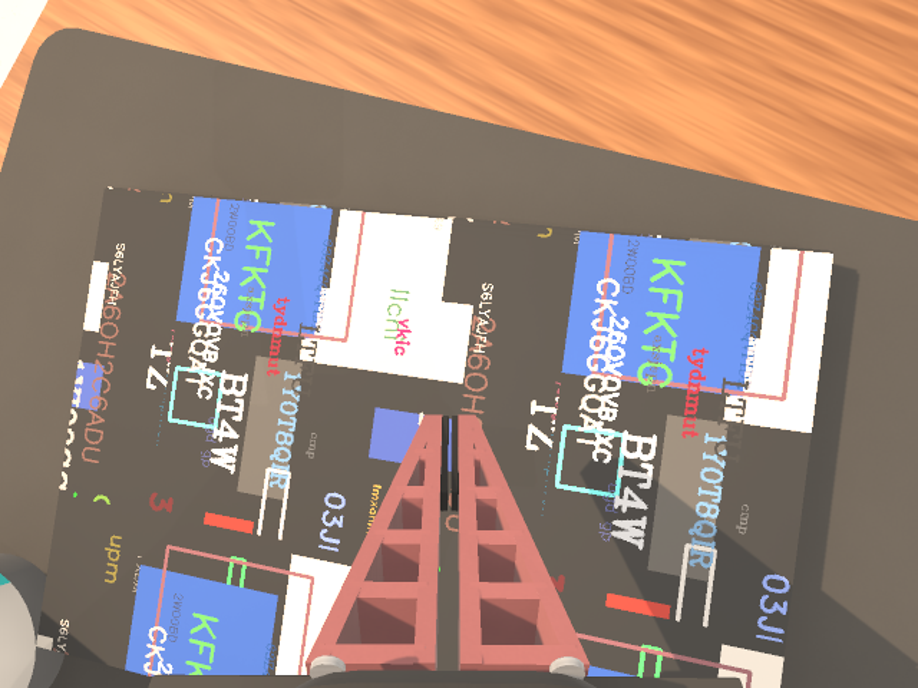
Could you estimate how far the book at (326, 386) is from the fingertips of the gripper?
A. 33.4 cm
B. 70.0 cm
C. 7.6 cm
D. 16.0 cm

C

hey which is nearer the gripper tips, pixel (135, 169) or pixel (474, 334)?
A. pixel (135, 169)
B. pixel (474, 334)

B

How far away does pixel (901, 317) sit from the point where this was shot?
A. 32.5 cm
B. 21.5 cm

B

